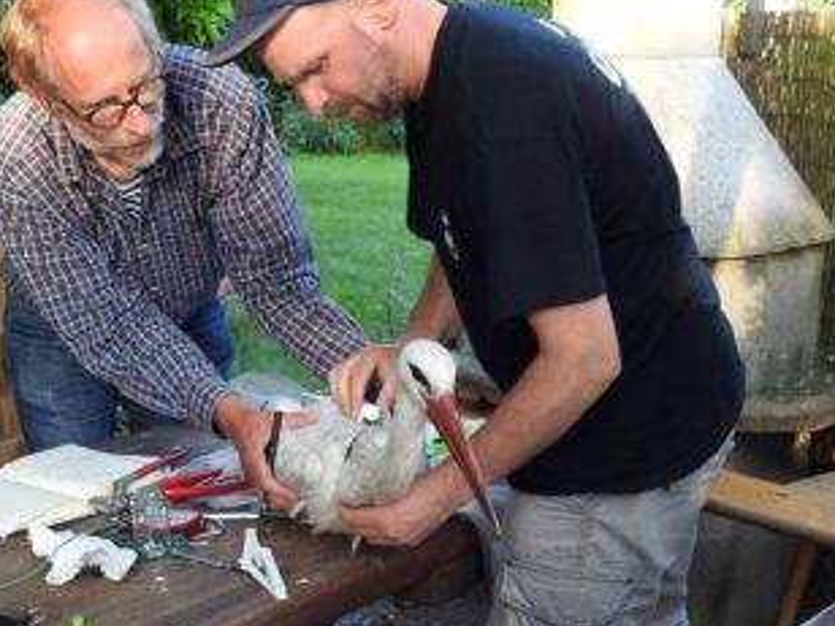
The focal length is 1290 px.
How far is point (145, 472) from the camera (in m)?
2.42
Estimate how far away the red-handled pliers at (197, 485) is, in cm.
234.4
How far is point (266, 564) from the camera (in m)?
2.04
